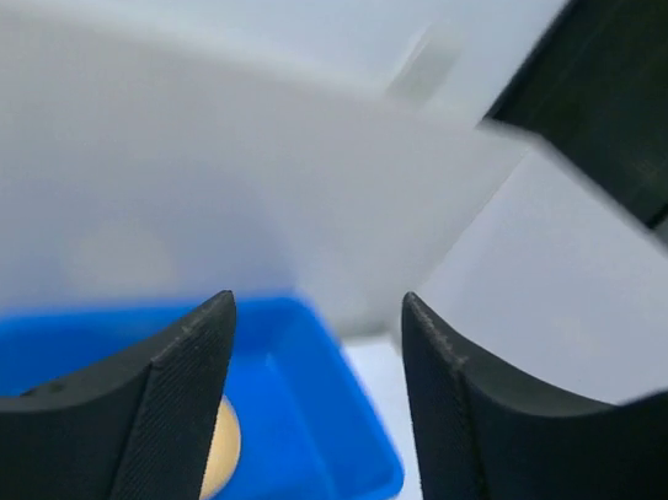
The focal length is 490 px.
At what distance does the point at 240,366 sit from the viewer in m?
0.876

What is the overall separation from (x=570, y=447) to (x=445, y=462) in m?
0.044

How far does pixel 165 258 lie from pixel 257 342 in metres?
0.287

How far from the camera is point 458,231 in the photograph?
1.017 meters

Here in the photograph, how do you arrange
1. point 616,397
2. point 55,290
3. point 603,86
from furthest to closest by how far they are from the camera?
1. point 603,86
2. point 616,397
3. point 55,290

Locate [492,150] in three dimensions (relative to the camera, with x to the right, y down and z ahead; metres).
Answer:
(0.283, -0.178, 0.857)

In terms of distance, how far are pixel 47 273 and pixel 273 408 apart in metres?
0.432

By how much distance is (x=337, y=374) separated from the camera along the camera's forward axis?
0.801 meters

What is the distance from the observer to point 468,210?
972mm

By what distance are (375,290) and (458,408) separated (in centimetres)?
95.8

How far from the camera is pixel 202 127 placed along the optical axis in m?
0.546

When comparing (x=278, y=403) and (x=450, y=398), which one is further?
(x=278, y=403)

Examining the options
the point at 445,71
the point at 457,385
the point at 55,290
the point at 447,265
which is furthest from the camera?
the point at 447,265

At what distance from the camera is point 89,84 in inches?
17.79

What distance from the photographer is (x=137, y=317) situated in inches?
27.40

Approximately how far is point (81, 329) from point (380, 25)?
0.563 meters

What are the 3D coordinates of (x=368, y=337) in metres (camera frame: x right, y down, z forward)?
(0.081, 0.205, 1.144)

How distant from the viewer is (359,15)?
575 millimetres

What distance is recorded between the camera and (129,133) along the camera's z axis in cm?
50.8

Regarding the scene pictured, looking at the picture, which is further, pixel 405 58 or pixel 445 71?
pixel 445 71

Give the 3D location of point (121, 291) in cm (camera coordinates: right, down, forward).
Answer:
(-30.0, 5.9, 67.9)

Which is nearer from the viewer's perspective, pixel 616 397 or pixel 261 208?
pixel 261 208

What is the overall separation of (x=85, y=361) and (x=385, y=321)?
67.3cm
